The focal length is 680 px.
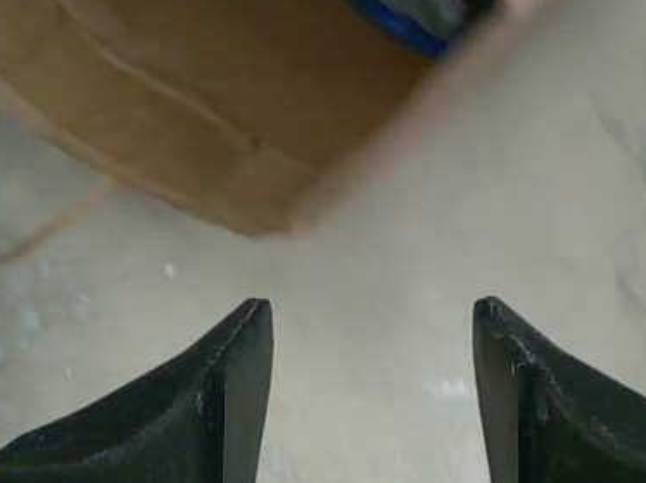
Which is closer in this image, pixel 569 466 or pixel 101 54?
pixel 569 466

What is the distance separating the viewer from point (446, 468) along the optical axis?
1.165 feet

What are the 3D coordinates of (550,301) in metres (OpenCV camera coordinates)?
(0.130, 0.034, 0.380)

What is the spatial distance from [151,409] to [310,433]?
27.3cm

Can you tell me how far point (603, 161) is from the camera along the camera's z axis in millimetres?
401

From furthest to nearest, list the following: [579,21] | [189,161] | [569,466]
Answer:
[579,21] > [189,161] > [569,466]

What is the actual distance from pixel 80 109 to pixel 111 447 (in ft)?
0.85

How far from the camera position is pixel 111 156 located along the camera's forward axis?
0.29 meters

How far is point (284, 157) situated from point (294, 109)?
44 mm

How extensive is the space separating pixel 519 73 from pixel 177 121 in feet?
0.69

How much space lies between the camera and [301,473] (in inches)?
13.53

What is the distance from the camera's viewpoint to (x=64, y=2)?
314 mm

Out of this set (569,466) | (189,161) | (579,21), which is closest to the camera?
(569,466)

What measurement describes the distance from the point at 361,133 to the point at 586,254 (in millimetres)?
162

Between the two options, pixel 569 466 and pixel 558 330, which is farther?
pixel 558 330

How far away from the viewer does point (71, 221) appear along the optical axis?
34.7cm

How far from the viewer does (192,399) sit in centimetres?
9.1

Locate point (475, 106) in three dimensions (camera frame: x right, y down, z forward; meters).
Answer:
(0.090, -0.080, 0.393)

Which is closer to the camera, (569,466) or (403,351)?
(569,466)

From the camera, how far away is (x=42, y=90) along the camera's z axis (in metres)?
0.30

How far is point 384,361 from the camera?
1.180 feet

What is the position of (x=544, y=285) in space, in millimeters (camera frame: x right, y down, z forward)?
(128, 25, 381)

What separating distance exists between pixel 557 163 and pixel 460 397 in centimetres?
15.0
